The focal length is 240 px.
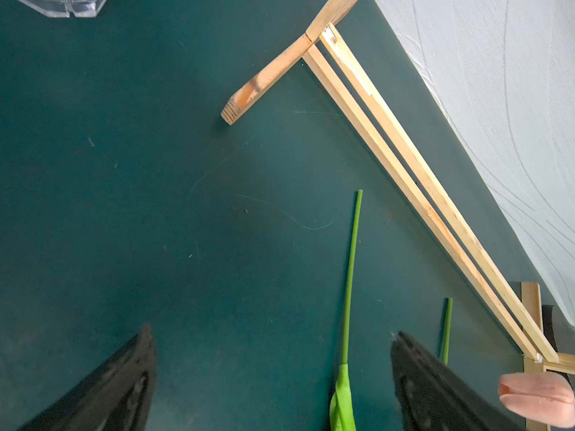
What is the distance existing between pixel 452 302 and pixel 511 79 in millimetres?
359

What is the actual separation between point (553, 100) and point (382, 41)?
290 millimetres

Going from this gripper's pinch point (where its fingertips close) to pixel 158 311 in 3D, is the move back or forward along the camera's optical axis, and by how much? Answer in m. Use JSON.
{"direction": "forward", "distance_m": 0.046}

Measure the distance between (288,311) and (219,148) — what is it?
0.433ft

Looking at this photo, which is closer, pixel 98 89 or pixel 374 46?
pixel 98 89

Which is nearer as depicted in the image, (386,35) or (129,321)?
(129,321)

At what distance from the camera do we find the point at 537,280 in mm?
573

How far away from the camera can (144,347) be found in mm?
84

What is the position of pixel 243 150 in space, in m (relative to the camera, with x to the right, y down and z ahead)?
(-0.037, -0.051, 0.197)

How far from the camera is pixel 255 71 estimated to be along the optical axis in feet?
0.72

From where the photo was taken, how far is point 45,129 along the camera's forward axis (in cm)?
12.7

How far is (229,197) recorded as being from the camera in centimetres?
18.2

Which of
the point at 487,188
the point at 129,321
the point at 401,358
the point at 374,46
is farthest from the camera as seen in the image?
the point at 487,188

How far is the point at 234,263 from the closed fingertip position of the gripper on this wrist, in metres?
0.09

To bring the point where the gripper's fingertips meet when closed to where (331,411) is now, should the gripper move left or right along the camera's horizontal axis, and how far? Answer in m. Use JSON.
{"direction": "right", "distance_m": 0.038}

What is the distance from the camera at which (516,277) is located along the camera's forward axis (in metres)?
0.50

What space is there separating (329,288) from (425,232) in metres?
0.19

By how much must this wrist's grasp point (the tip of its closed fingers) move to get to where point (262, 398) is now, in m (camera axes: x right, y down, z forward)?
(-0.013, 0.070, 0.072)

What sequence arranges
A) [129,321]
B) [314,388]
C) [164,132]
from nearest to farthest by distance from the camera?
[129,321] < [164,132] < [314,388]

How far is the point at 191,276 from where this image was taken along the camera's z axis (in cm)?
15.7

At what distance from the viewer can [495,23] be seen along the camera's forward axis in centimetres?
37.1

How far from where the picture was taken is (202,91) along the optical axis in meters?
0.18

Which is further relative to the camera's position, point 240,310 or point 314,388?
point 314,388

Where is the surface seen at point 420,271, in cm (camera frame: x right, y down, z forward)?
(16.4, 6.5, 31.1)

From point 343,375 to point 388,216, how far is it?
0.17 meters

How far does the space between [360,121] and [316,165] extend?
83mm

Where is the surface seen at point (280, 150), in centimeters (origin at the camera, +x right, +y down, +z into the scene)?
(-0.7, -5.6, 22.0)
